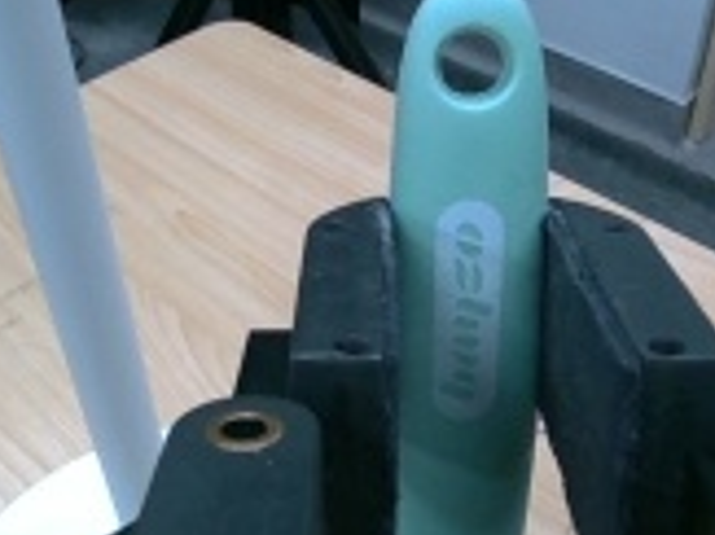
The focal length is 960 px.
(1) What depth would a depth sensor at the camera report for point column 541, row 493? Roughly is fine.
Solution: 0.43 m
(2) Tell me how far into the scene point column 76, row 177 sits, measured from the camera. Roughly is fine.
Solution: 0.20 m
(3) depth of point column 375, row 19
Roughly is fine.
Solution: 1.97 m
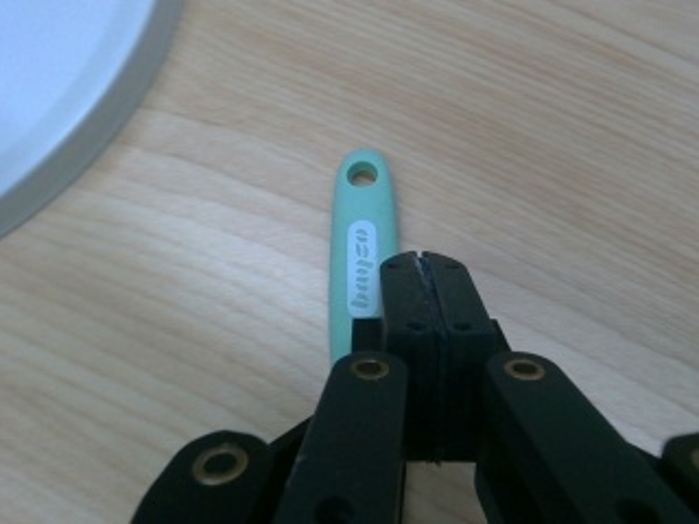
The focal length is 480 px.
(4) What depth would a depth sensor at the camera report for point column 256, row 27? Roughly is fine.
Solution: 0.16 m
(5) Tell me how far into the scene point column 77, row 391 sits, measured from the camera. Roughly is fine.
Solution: 0.12 m
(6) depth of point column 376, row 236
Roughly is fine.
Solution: 0.10 m
